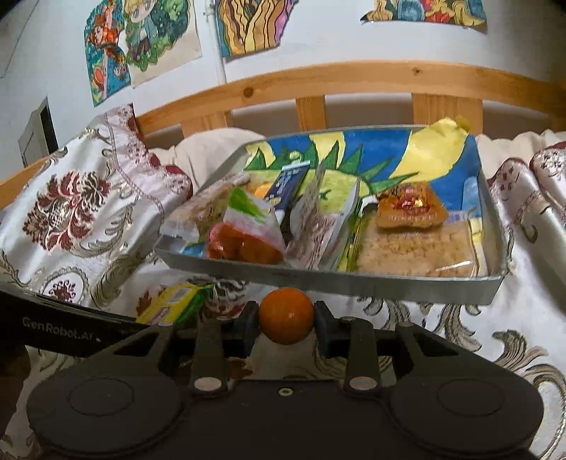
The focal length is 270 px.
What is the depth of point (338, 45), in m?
0.37
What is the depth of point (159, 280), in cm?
27.6
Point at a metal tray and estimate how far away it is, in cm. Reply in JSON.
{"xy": [476, 291], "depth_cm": 14.5}
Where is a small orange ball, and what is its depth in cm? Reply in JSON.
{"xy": [287, 310], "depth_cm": 12.5}
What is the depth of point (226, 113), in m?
0.45
